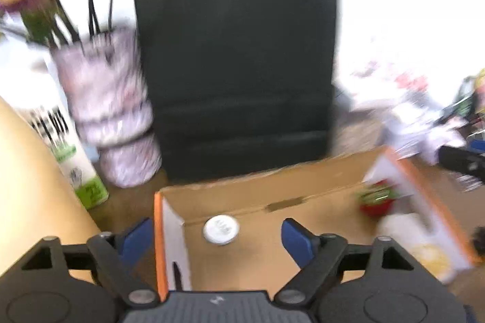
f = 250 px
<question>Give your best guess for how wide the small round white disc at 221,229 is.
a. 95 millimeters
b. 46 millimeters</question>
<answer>b</answer>
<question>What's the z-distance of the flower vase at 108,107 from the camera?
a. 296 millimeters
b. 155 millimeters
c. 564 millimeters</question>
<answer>a</answer>
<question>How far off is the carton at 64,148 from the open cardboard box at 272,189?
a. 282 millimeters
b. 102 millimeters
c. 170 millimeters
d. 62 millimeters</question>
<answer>a</answer>
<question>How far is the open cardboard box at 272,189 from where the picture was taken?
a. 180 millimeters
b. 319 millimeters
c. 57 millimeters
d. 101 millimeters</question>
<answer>b</answer>
